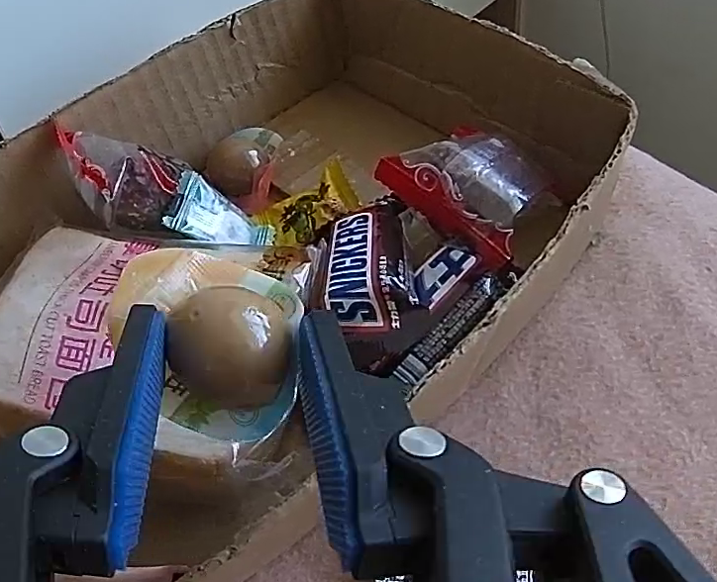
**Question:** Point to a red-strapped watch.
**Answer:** There isn't a red-strapped watch in this view.

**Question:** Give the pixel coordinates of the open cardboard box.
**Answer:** (598, 181)

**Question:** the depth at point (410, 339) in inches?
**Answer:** About 7.0 inches.

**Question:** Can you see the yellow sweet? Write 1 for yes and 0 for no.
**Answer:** 1

